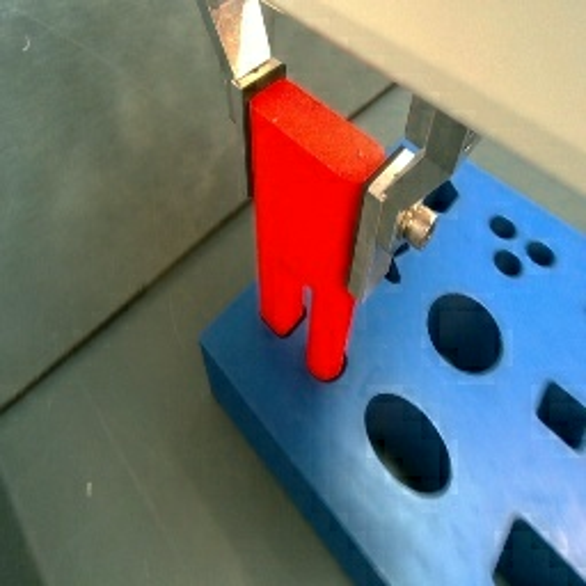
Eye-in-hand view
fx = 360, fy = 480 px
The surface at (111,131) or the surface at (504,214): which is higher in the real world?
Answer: It's the surface at (111,131).
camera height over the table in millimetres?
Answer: It's 219 millimetres up.
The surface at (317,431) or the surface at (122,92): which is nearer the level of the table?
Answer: It's the surface at (317,431).
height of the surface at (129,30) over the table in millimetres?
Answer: Its height is 103 millimetres.
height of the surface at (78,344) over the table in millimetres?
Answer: It's 0 millimetres up.
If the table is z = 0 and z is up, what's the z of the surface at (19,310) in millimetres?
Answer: Its height is 30 millimetres.
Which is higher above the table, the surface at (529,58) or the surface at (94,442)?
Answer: It's the surface at (529,58).
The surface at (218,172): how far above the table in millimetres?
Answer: Its height is 27 millimetres.
